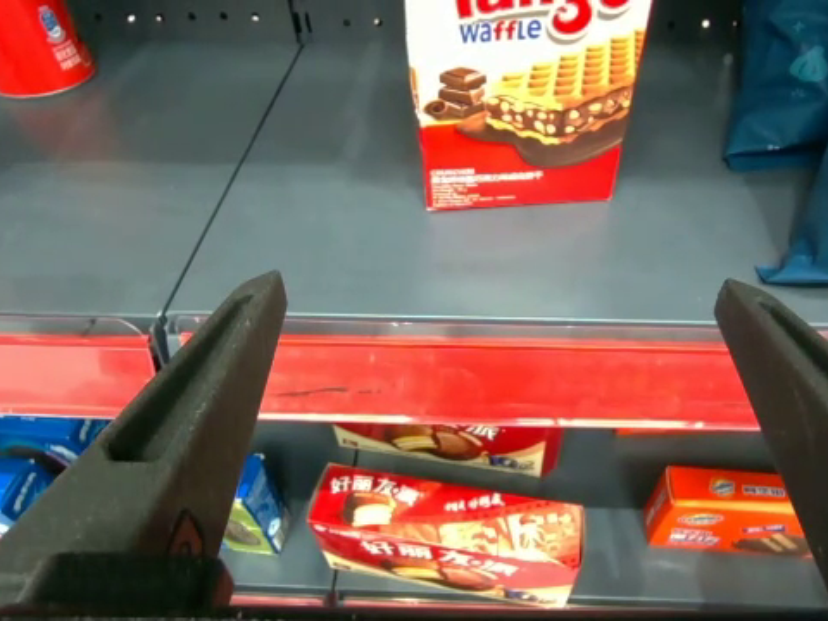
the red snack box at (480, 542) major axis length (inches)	9.6
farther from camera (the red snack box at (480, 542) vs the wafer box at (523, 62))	red snack box
